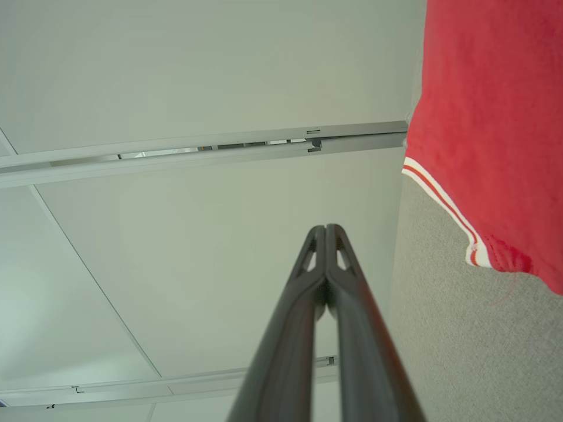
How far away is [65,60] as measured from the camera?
66.5cm

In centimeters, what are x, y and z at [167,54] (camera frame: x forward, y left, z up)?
(65.7, 24.9, 34.3)

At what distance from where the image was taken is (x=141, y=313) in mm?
1053

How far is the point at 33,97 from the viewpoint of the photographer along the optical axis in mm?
717

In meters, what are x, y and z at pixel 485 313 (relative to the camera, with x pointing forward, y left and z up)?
(0.240, -0.184, -0.093)

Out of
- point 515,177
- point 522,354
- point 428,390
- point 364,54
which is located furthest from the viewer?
point 364,54

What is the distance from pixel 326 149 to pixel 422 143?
0.57m

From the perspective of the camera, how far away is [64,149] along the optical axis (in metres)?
0.78

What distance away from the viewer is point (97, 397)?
4.305 feet

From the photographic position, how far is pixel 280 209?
0.83 metres

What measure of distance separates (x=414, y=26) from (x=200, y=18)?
0.47 m

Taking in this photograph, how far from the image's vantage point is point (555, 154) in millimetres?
111

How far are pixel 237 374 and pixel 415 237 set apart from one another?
1.11 metres

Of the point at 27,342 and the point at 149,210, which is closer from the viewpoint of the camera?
the point at 149,210

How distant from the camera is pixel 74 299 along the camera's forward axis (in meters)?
1.01

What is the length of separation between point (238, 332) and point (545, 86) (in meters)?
1.17

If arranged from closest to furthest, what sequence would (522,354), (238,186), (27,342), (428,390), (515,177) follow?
1. (515,177)
2. (522,354)
3. (428,390)
4. (238,186)
5. (27,342)

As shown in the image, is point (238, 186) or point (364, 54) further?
point (238, 186)

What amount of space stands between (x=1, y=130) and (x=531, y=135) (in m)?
1.03

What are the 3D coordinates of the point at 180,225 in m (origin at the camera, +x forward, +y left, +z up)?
(0.862, 0.283, -0.042)

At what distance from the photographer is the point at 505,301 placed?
213 millimetres

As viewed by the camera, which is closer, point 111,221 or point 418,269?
point 418,269

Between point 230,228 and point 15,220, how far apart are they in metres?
0.57
